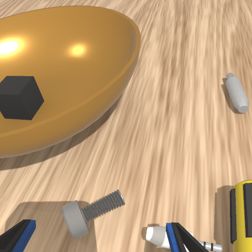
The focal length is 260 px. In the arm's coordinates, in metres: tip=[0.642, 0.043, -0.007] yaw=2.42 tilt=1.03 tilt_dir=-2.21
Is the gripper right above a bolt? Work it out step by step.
Bolt: pixel (81, 215)
Going straight down, the gripper lands at: (109, 246)
Gap right in the image: about -0.012 m
Gap up in the image: about 0.009 m
Image right, in the arm's axes = (cos(yaw), sin(yaw)) = (cos(2.42), sin(2.42)) = (-0.751, 0.661)
Image up, in the arm's axes = (-sin(yaw), cos(yaw)) = (-0.661, -0.751)
Move = gap right * image right + gap up * image up = -0.012 * (-0.751, 0.661) + 0.009 * (-0.661, -0.751) = (0.003, -0.015) m
Goal = tip + move = (0.642, 0.043) + (0.003, -0.015) = (0.645, 0.028) m
Length of the move = sqrt(0.003^2 + (-0.015)^2) = 0.015 m
Lined up (within 0.02 m)? 0.015 < 0.02, so yes
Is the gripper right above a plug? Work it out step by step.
Plug: pixel (162, 241)
Going straight down, the gripper lands at: (109, 246)
Gap right in the image: about 0.029 m
Gap up in the image: about -0.001 m
Image right, in the arm's axes = (cos(yaw), sin(yaw)) = (cos(2.42), sin(2.42)) = (-0.751, 0.661)
Image up, in the arm's axes = (-sin(yaw), cos(yaw)) = (-0.661, -0.751)
Move = gap right * image right + gap up * image up = 0.029 * (-0.751, 0.661) + (-0.001) * (-0.661, -0.751) = (-0.021, 0.020) m
Goal = tip + move = (0.642, 0.043) + (-0.021, 0.020) = (0.621, 0.063) m
Length of the move = sqrt((-0.021)^2 + 0.020^2) = 0.029 m
Lined up (within 0.02 m)? 0.029 >= 0.02, so no
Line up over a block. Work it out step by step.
Block: pixel (18, 97)
Going straight down, the gripper lands at: (109, 246)
Gap right in the image: about -0.073 m
Gap up in the image: about 0.106 m
Image right, in the arm's axes = (cos(yaw), sin(yaw)) = (cos(2.42), sin(2.42)) = (-0.751, 0.661)
Image up, in the arm's axes = (-sin(yaw), cos(yaw)) = (-0.661, -0.751)
Move = gap right * image right + gap up * image up = -0.073 * (-0.751, 0.661) + 0.106 * (-0.661, -0.751) = (-0.015, -0.128) m
Goal = tip + move = (0.642, 0.043) + (-0.015, -0.128) = (0.627, -0.085) m
Length of the move = sqrt((-0.015)^2 + (-0.128)^2) = 0.129 m
Lined up to begin with (within 0.02 m)? 0.129 >= 0.02, so no
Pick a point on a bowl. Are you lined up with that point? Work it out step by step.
Bowl: pixel (17, 47)
Going straight down, the gripper lands at: (109, 246)
Gap right in the image: about -0.108 m
Gap up in the image: about 0.205 m
Image right, in the arm's axes = (cos(yaw), sin(yaw)) = (cos(2.42), sin(2.42)) = (-0.751, 0.661)
Image up, in the arm's axes = (-sin(yaw), cos(yaw)) = (-0.661, -0.751)
Move = gap right * image right + gap up * image up = -0.108 * (-0.751, 0.661) + 0.205 * (-0.661, -0.751) = (-0.054, -0.225) m
Goal = tip + move = (0.642, 0.043) + (-0.054, -0.225) = (0.588, -0.182) m
Length of the move = sqrt((-0.054)^2 + (-0.225)^2) = 0.231 m
Lined up (within 0.02 m)? 0.231 >= 0.02, so no
